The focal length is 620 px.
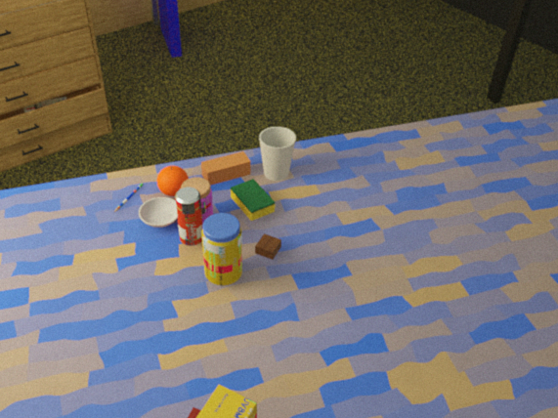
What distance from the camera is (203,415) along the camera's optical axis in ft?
3.013

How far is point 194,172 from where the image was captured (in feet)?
5.115

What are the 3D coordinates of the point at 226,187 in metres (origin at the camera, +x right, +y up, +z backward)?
(-0.131, 0.054, -1.520)

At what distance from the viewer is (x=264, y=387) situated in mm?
1112

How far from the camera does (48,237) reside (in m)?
1.372

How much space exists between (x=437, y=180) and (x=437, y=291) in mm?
374

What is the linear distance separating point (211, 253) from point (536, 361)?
2.139 ft

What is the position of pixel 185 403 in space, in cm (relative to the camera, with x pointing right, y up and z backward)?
(-16.5, -34.3, -108.3)

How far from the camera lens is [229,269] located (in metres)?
1.248

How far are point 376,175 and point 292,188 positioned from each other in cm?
22.4

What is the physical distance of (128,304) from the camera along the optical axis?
124.1 cm

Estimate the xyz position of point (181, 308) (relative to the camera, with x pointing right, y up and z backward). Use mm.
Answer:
(-197, -200, -1238)

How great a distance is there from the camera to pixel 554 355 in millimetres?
1183

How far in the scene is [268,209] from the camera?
143.8 cm

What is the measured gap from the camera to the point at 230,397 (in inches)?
37.10

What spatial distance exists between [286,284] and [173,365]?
293 millimetres
